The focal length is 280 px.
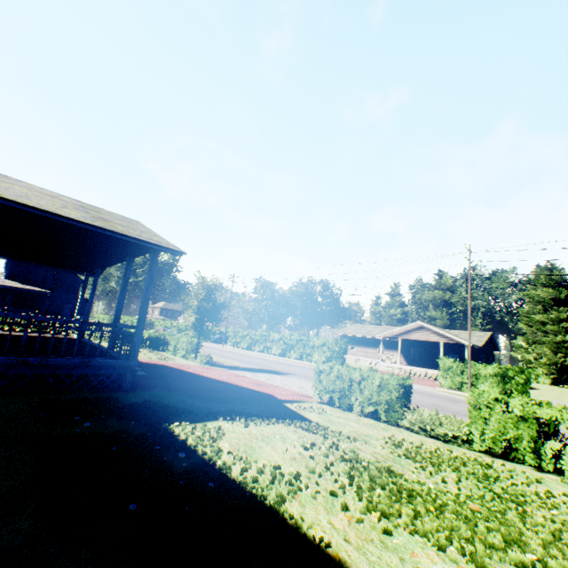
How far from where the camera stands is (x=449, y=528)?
133 inches

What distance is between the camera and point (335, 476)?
437cm

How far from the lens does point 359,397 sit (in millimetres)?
11539

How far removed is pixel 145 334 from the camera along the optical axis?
2622 cm

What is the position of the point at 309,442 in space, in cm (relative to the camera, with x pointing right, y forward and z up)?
(51, 573, -320)

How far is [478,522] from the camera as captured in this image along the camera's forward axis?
3580mm

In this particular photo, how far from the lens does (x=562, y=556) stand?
3084 millimetres

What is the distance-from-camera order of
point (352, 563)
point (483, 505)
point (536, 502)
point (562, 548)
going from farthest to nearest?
point (536, 502) > point (483, 505) > point (562, 548) > point (352, 563)

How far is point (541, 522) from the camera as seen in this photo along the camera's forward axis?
4461 mm

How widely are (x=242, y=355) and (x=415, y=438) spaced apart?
27061mm

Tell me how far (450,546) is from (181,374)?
12.6 m

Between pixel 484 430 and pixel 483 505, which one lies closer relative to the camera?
pixel 483 505

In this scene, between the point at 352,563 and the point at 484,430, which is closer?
the point at 352,563

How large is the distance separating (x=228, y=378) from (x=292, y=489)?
40.5 ft

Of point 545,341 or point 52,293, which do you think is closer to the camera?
point 52,293

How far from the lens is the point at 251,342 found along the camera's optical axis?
42938mm

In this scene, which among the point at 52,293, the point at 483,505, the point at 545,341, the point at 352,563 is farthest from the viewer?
the point at 545,341

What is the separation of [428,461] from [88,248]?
12.1 metres

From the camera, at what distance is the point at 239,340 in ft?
150

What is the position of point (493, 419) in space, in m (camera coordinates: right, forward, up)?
(6.34, 8.62, -4.11)

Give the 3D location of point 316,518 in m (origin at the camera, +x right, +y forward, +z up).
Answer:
(0.37, 3.25, -2.69)

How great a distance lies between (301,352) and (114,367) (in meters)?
31.2

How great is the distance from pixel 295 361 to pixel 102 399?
28.2 meters
